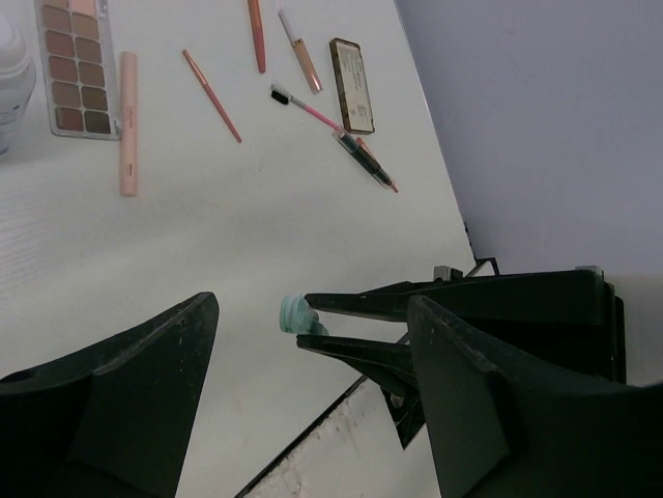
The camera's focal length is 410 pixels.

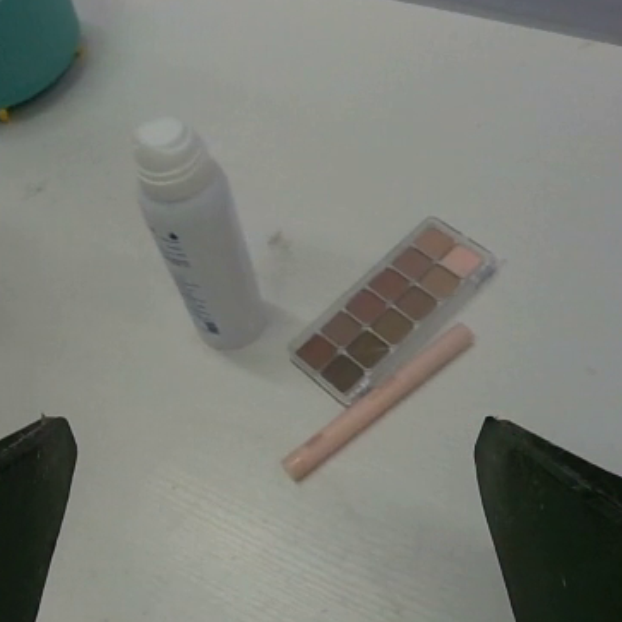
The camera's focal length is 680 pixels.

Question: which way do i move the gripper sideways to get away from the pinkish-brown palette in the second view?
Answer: left

